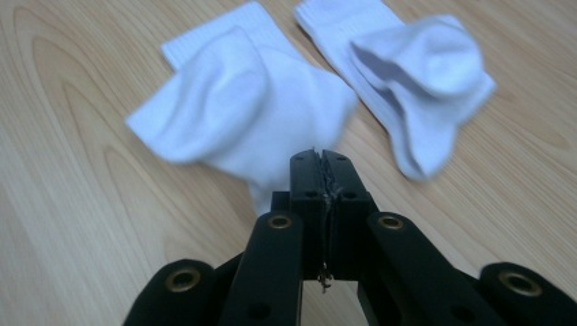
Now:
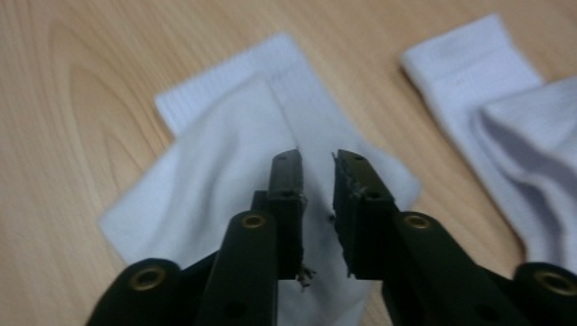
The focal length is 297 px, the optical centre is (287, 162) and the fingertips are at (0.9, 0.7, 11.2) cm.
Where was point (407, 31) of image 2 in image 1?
out of view
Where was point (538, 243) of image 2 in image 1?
[394, 128]
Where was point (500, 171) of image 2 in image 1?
[370, 86]
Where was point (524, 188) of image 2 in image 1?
[384, 93]
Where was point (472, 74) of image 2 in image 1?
[350, 22]
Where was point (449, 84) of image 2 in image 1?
[331, 30]
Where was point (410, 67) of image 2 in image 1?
[299, 19]
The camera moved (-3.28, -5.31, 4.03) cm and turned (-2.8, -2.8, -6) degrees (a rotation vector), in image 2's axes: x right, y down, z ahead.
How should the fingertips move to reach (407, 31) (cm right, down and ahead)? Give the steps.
Match in image 1: out of view, so can't triangulate
Depth by eye ≈ 16.6 cm
Right of the camera = (x - centre x) * depth / focal length = (407 - 287) * 16.6 / 297 = 6.7 cm
Down from the camera = (y - centre y) * depth / focal length = (31 - 162) * 16.6 / 297 = -7.3 cm
Offset = (right, down, depth) - fingertips = (6.7, -7.3, 16.6) - (0.9, 0.7, 11.2) = (5.8, -8.0, 5.4) cm
Would the fingertips close on that exact spot? no
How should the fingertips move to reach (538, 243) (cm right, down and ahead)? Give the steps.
Match in image 1: (394, 128)
Lens distortion: small
With the camera's turn undone = (394, 128) rotated by (2.8, 2.8, 6) degrees = (415, 125)
Parallax in x = 415 - 538 = -123 px
Pixels from centre = 415 - 287 = 128 px
Depth = (focal length * move right - pixels from centre * move ahead) / parallax = (297 * (-3.28) - 128 * 4.03) / (-123) = (-974.16 - 515.84) / (-123) = -1490 / (-123) = 12.1 cm
Right of the camera = (x - centre x) * depth / focal length = (538 - 287) * 12.1 / 297 = 10.2 cm
Down from the camera = (y - centre y) * depth / focal length = (243 - 162) * 12.1 / 297 = 3.3 cm
Offset = (right, down, depth) - fingertips = (10.2, 3.3, 12.1) - (0.9, 0.7, 11.2) = (9.3, 2.6, 0.9) cm
Would the fingertips close on that exact spot? no
